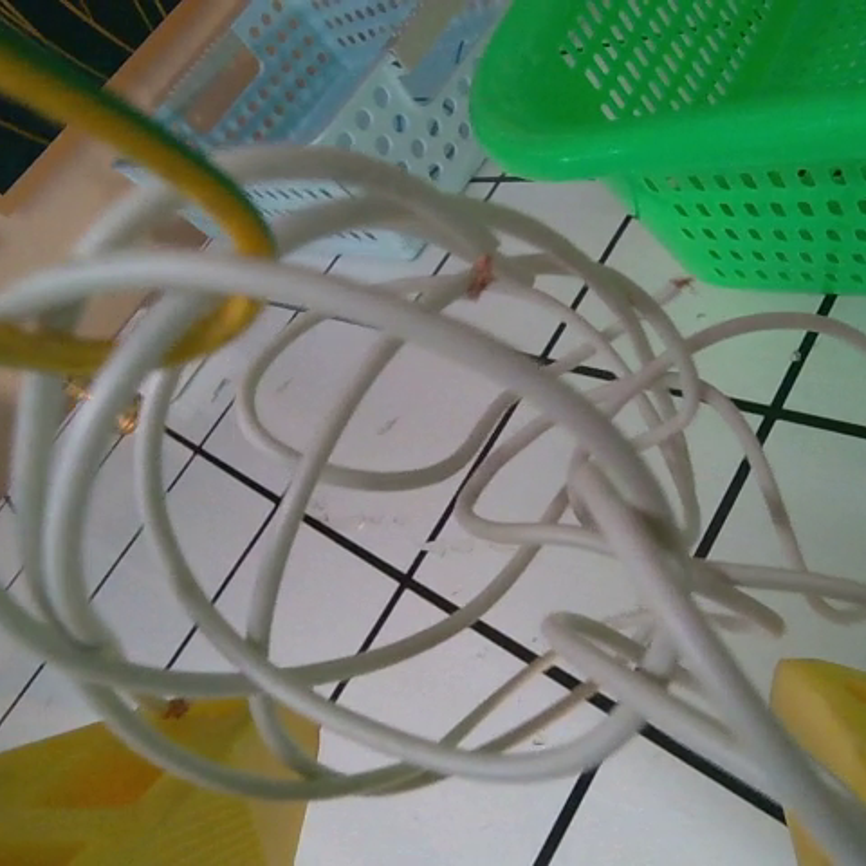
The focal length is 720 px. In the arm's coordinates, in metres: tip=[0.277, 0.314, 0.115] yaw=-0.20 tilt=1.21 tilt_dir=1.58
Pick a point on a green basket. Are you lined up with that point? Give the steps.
Green basket: at (810, 201)
Where the gripper would land, going straight down: (765, 837)
Error right in the picture ≈ 0.058 m
Error up in the picture ≈ 0.122 m
Picture right, in the arm's axes = (cos(yaw), sin(yaw)) = (cos(-0.20), sin(-0.20)) = (0.980, -0.199)
Picture up, in the arm's axes = (-sin(yaw), cos(yaw)) = (0.199, 0.980)
Move = error right × picture right + error up × picture up = 0.058 × (0.980, -0.199) + 0.122 × (0.199, 0.980) = (0.081, 0.108) m
Goal = tip + move = (0.277, 0.314) + (0.081, 0.108) = (0.358, 0.422) m
Length of the move = √(0.081² + 0.108²) = 0.135 m
Lined up (within 0.02 m)? 0.135 ≥ 0.02, so no
